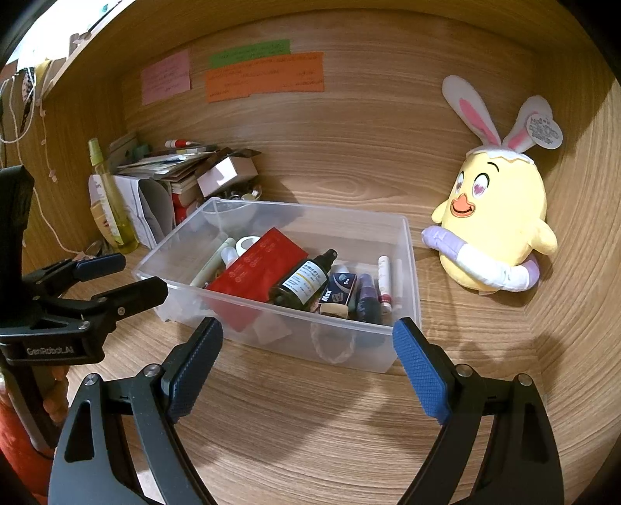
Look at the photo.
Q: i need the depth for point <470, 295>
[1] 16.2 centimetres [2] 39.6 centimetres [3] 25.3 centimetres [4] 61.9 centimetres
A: 3
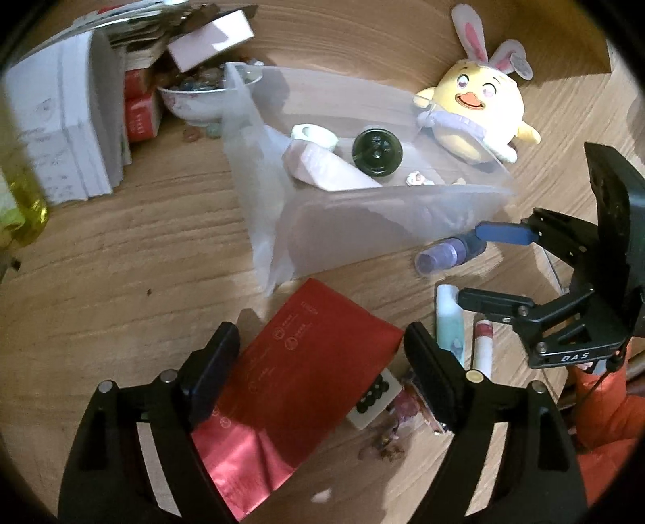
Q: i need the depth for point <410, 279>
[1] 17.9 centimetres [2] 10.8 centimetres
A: 1
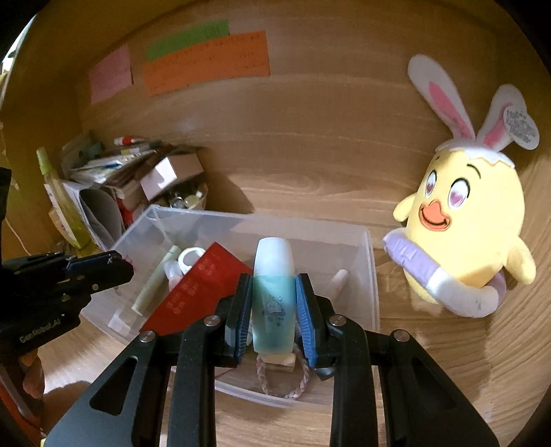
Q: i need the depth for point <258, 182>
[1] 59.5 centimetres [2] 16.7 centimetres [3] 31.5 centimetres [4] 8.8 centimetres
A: 3
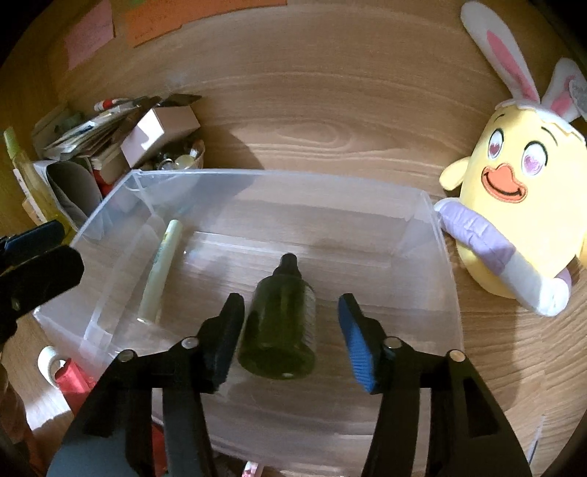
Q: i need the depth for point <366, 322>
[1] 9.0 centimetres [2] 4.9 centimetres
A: 1
